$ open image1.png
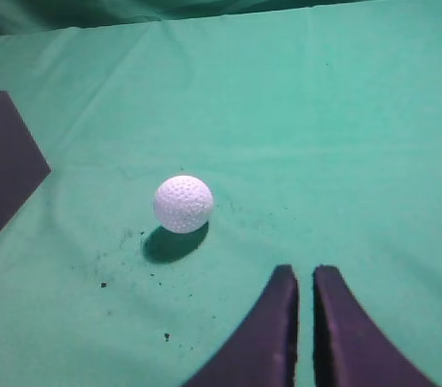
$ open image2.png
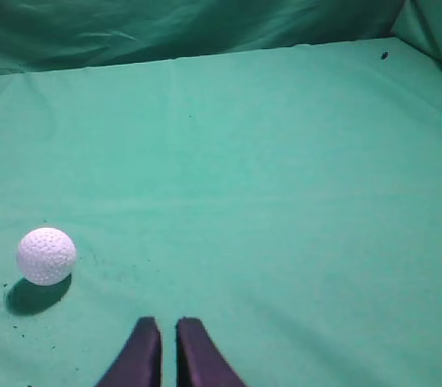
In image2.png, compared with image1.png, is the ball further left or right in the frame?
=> left
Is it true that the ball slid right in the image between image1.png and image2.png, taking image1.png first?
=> no
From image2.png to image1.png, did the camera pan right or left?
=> left
